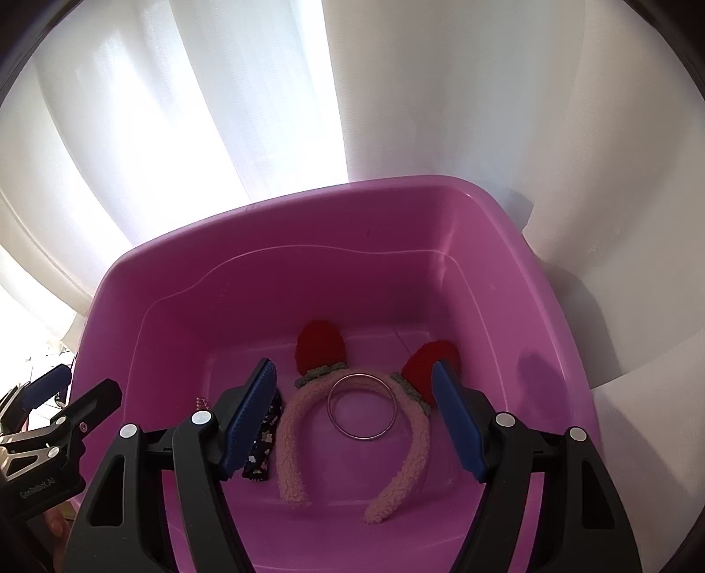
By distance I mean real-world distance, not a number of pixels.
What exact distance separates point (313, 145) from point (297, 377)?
24.3cm

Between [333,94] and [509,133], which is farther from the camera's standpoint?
[333,94]

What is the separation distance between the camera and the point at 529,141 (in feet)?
0.41

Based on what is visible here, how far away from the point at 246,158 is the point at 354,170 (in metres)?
0.09

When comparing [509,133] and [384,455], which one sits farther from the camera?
[384,455]

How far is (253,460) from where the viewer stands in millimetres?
238

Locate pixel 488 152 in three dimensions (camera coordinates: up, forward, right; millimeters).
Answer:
(103, 152, 93)

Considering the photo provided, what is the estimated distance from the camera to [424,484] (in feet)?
0.73

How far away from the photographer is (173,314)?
0.850 feet

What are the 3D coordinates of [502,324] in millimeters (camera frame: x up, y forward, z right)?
(-15, 159, 97)

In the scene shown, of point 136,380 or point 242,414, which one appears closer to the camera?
point 242,414

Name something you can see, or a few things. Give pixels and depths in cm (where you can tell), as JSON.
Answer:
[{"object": "silver bangle", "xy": [362, 406]}, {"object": "black dotted bow", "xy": [265, 445], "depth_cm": 25.6}, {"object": "purple tub", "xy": [309, 221], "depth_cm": 19.9}]

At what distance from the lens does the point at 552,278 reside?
135 millimetres

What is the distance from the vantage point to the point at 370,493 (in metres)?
0.23

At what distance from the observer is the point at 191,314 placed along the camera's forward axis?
0.27m

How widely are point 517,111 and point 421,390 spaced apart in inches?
9.45

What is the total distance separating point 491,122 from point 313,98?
12.4 cm

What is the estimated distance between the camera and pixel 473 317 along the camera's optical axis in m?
0.20
